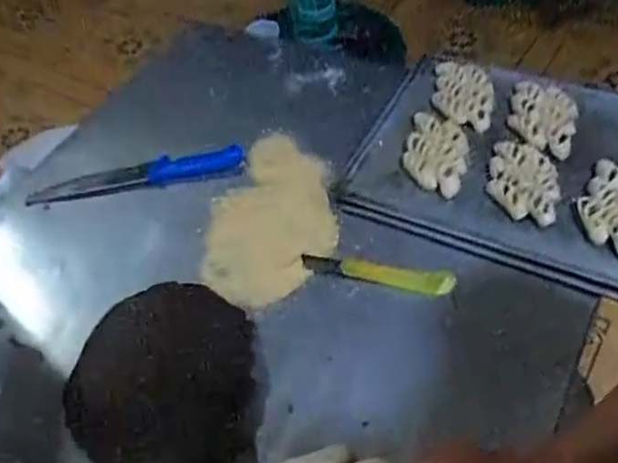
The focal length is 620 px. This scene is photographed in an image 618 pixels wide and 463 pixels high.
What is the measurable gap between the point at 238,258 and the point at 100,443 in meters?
0.250

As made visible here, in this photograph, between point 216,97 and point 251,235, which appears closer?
point 251,235

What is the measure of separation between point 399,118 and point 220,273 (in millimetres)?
342

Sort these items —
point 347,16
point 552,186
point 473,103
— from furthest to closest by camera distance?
point 347,16 > point 473,103 > point 552,186

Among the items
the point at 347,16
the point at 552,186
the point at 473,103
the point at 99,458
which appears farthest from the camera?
the point at 347,16

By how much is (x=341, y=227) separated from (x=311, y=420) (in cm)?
23.9

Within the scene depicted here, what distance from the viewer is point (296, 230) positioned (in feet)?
2.612

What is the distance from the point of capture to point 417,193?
2.514ft

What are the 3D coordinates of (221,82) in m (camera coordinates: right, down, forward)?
(-0.119, -0.202, 0.853)

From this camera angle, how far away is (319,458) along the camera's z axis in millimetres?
607

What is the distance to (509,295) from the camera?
0.689m

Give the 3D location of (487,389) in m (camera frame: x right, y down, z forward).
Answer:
(0.190, 0.169, 0.656)

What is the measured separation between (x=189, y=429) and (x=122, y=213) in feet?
1.140

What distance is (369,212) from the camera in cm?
76.9

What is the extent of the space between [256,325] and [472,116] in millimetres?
404

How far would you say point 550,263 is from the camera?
27.42 inches

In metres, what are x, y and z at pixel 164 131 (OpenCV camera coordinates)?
(-0.219, -0.152, 0.960)

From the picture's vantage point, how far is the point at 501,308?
684 millimetres

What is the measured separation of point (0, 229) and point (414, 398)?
58.3cm

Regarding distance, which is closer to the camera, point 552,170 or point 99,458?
point 99,458

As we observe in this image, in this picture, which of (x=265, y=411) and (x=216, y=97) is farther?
(x=216, y=97)

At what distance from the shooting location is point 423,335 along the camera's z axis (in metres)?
0.692

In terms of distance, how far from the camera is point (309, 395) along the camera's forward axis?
0.669 metres
